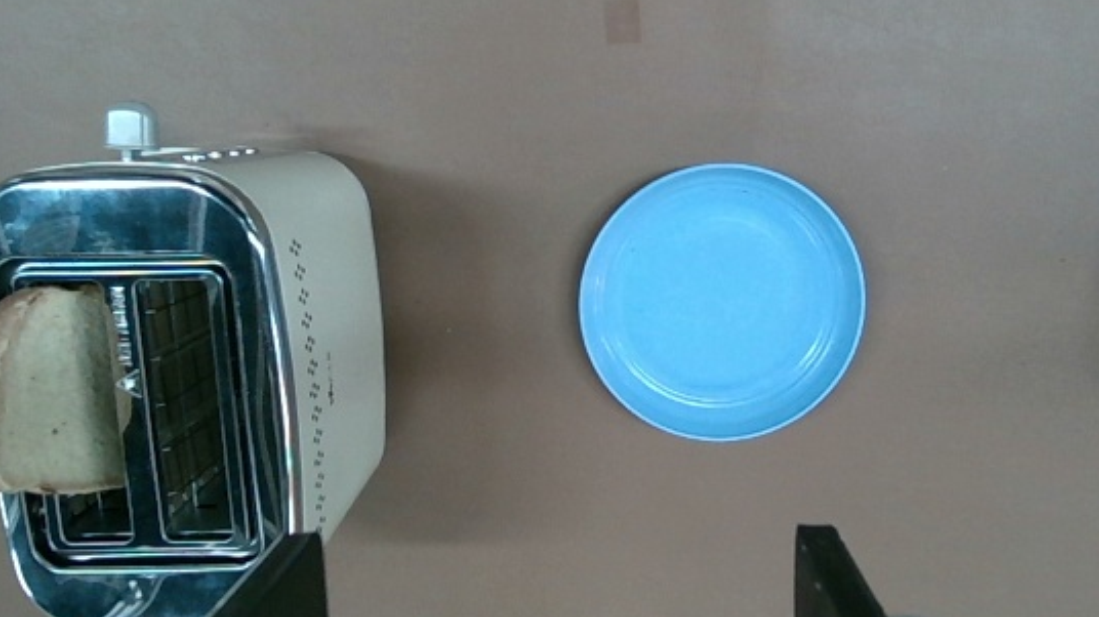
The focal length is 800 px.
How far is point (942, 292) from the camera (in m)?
0.574
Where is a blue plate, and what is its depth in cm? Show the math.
Location: (720, 304)
Edge pixels: (581, 302), (864, 302)
Size in the image = 864 - 581 = 283 px
Actual size ≈ 19.9 cm
Distance from the camera = focal length × actual size / size in the image = 800 × 19.9 / 283 = 56.3 cm
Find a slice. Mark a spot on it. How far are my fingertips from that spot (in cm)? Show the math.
Where the fingertips would meet: at (565, 546), depth ≈ 16.4 cm
Slice: at (42, 410), depth ≈ 37.0 cm
Forward = object depth - fingertip depth = 37.0 - 16.4 = 20.6 cm
Right of the fingertips ≈ -25.9 cm
Down from the fingertips ≈ 1.5 cm
Straight-line distance = √(forward² + right² + down²) = √(20.6² + (-25.9)² + 1.5²) = 33.1 cm
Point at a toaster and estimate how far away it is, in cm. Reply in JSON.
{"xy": [228, 257], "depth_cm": 38.1}
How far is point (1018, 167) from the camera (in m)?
0.558
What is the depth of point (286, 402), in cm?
39.9
